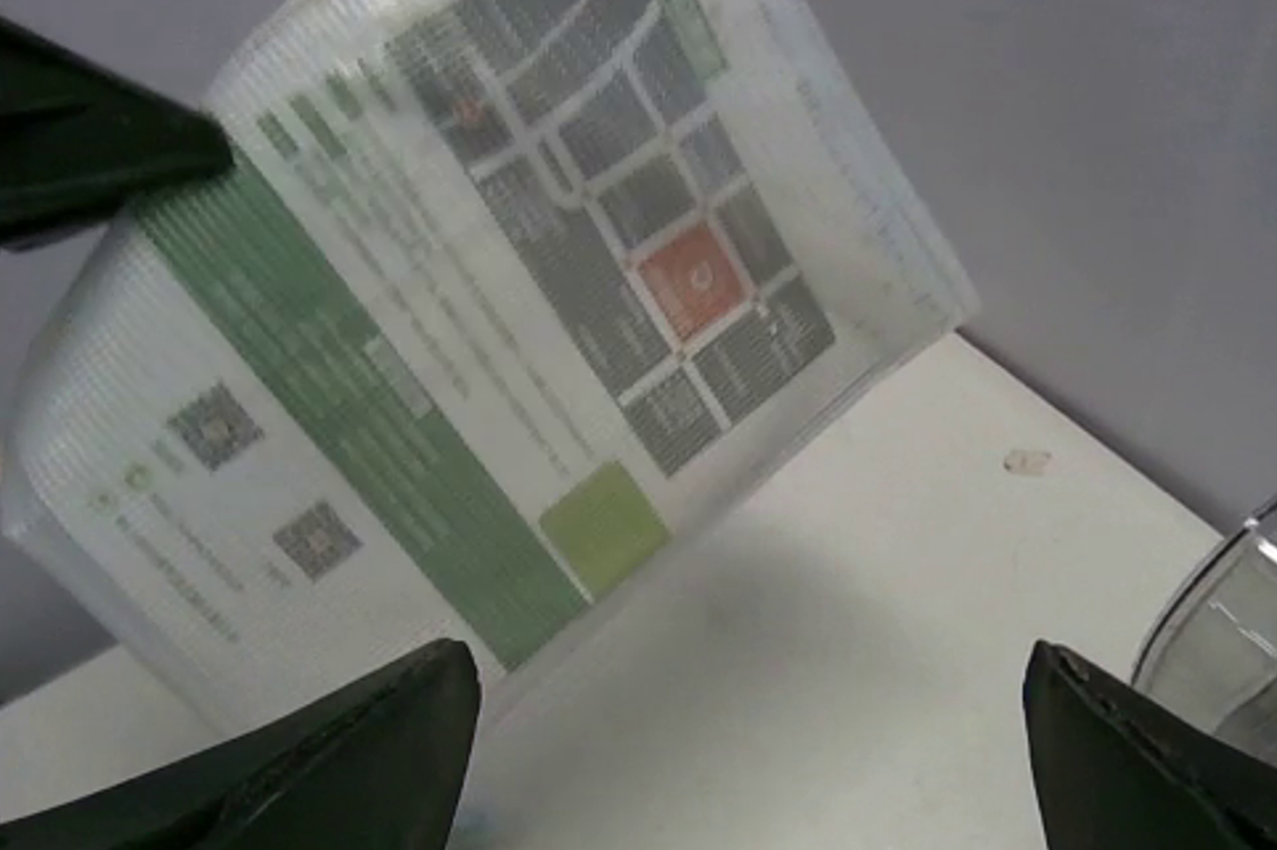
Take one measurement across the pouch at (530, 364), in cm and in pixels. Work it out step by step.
Physical span ~ 21.4 cm
Edge pixels: (224, 72), (701, 527)
Apparent span = sqrt((701 - 224)**2 + (527 - 72)**2) = 659 px
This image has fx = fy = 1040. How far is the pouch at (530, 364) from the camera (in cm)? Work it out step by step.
Depth = focal length * physical span / apparent span = 1040 * 21.4 / 659 = 33.8 cm
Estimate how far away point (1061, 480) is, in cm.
69.1
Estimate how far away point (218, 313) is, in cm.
30.5
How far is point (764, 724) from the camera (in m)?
0.604
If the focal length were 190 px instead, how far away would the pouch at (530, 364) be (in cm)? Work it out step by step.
Depth = focal length * physical span / apparent span = 190 * 21.4 / 659 = 6.2 cm
